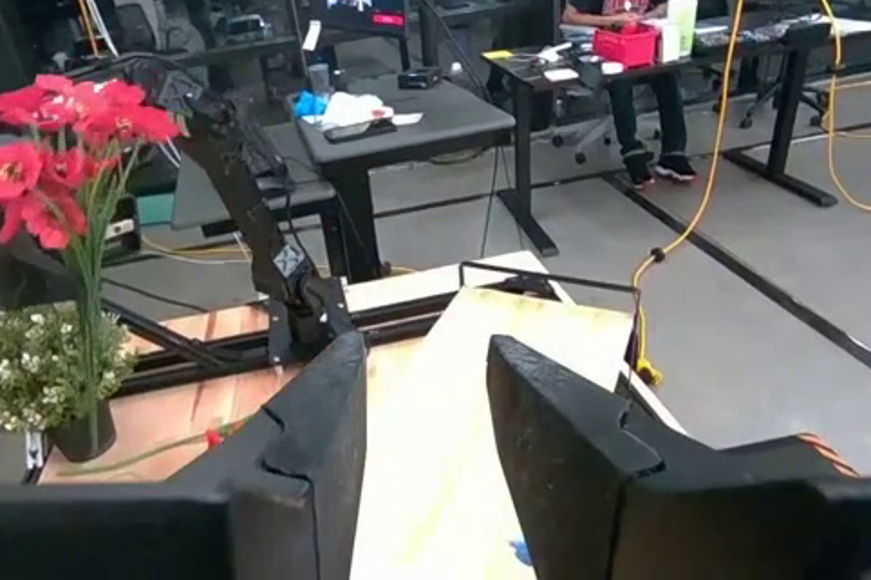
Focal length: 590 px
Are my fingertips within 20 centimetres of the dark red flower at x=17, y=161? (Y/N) N.
